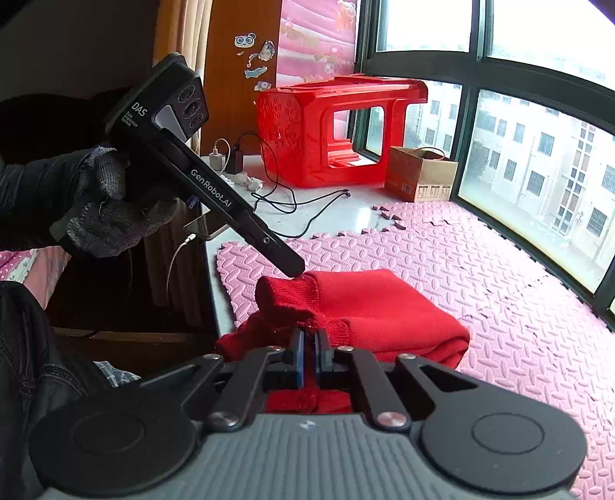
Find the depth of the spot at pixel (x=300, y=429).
5.2 cm.

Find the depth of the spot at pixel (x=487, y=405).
5.2 cm.

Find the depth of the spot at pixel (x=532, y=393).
25.7 cm.

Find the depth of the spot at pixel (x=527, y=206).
60.3 cm.

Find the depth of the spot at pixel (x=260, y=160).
98.4 cm.

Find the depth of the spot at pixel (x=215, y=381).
8.2 cm.

